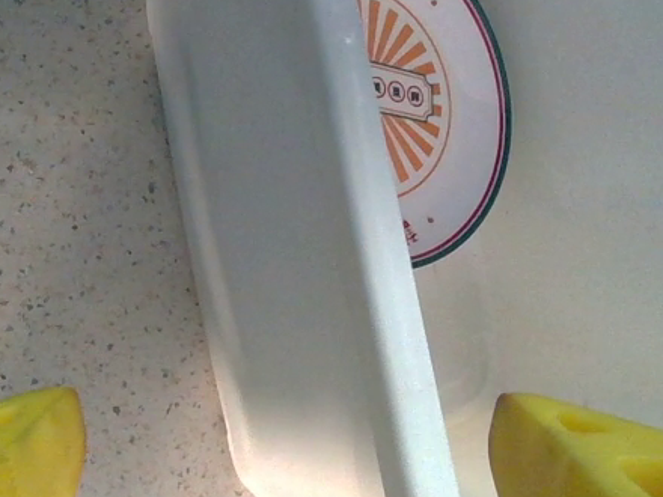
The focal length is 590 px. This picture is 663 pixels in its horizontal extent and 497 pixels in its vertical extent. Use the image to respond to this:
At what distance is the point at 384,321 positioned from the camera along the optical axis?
12.7cm

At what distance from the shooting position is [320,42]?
12.5 centimetres

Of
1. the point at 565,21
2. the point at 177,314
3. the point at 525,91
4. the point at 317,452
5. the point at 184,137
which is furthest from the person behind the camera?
the point at 525,91

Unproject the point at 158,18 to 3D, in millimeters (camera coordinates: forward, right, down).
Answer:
(267, -82, -110)

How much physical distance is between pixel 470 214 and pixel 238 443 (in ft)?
0.540

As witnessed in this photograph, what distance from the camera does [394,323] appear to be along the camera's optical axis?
12.8 cm

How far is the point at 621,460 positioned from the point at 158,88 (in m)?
0.263

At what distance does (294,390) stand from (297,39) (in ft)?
0.361

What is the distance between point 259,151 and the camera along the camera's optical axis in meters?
0.176

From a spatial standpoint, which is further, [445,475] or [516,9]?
[516,9]

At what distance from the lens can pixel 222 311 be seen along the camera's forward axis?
0.816 ft

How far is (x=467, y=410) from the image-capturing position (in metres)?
0.373

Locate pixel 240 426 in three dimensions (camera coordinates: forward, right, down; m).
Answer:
(0.264, -0.041, 0.079)

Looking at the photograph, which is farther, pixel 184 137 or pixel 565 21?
pixel 565 21

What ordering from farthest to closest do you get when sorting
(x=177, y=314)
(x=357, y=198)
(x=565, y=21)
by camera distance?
(x=565, y=21), (x=177, y=314), (x=357, y=198)

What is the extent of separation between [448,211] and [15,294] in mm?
213

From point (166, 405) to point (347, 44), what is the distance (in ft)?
0.688

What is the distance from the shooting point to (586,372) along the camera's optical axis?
0.341 m

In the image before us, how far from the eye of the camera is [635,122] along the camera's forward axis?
0.962 feet

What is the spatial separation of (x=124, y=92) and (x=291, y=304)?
162 mm

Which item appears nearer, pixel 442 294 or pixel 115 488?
pixel 115 488

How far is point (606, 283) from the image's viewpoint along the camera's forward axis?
32.2 cm

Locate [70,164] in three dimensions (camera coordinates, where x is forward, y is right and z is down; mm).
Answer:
(259, -121, -38)
